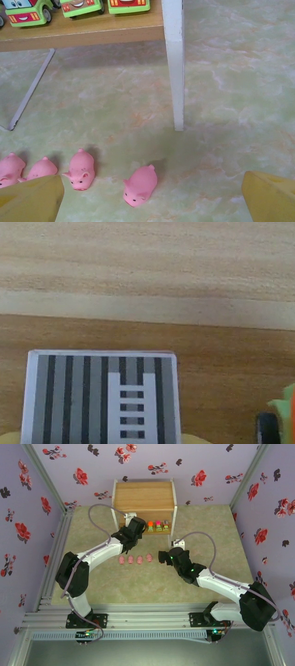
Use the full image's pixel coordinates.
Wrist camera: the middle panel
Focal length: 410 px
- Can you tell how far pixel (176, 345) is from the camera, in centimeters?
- About 12.3 centimeters from the camera.
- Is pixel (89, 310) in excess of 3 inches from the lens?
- yes
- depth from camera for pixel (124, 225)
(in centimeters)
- Close to 14.2 centimeters.
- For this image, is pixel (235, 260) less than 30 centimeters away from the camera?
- yes
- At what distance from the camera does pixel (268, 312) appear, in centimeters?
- Maybe 13.0 centimeters.
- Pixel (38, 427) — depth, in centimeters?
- Around 6.5 centimeters.
